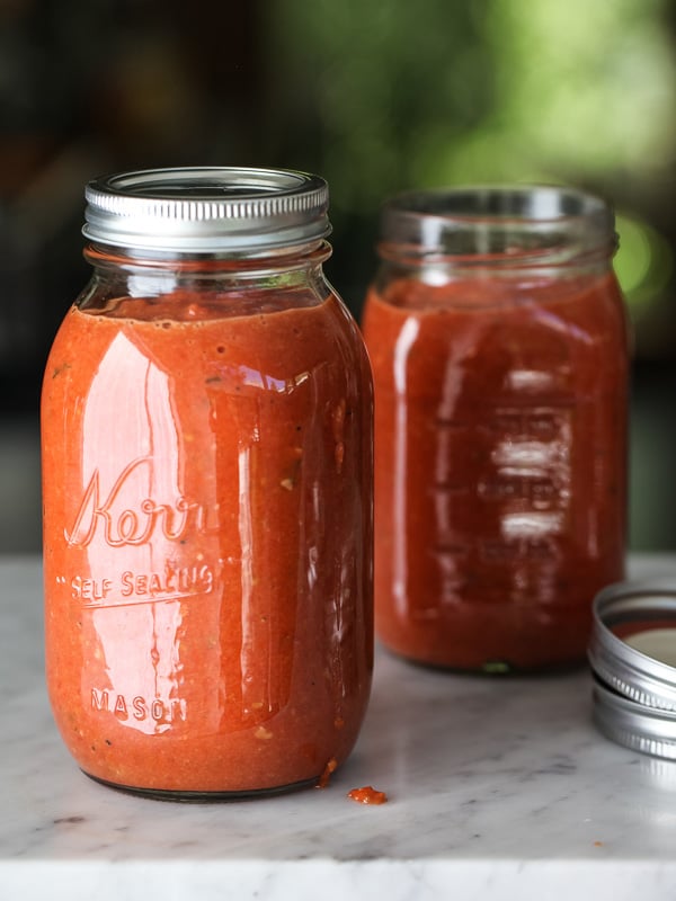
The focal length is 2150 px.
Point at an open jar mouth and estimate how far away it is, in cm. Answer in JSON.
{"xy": [497, 226], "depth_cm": 76.0}
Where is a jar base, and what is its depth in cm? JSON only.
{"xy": [204, 794], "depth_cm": 63.6}
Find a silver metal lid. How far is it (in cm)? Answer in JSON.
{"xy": [206, 210], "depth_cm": 60.1}
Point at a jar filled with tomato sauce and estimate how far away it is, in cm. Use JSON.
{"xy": [208, 492], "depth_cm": 61.2}
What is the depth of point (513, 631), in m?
0.74
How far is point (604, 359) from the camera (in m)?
0.74
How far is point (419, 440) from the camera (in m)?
0.74
